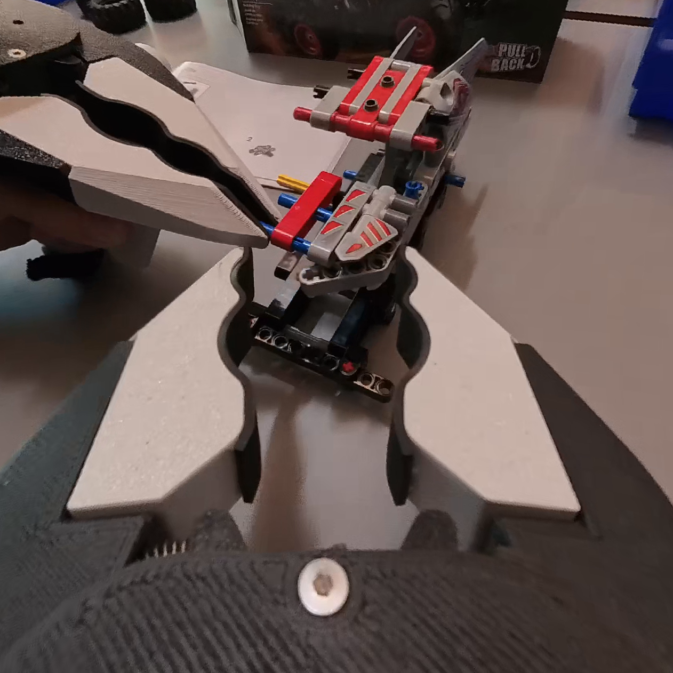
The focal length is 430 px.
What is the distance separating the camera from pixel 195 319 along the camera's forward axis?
9.7 centimetres

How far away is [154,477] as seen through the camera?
0.221 ft

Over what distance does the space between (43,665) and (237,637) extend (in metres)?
0.019

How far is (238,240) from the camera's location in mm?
144

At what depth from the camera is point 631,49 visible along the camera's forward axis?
0.334 metres

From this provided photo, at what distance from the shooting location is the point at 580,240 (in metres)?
0.229

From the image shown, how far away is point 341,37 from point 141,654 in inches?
16.03

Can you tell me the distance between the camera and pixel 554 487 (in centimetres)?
6.8

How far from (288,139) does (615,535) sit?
0.296 metres

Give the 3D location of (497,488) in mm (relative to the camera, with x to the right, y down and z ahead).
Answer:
(24, 22, 68)

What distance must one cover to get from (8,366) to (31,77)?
13.4 centimetres

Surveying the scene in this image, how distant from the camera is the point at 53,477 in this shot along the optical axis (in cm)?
6.7

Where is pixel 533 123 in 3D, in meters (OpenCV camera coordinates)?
(0.136, -0.151, 0.288)

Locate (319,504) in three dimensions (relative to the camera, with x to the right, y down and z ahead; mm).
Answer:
(-7, 60, 169)

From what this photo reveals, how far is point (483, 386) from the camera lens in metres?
0.083

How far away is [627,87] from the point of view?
1.002ft
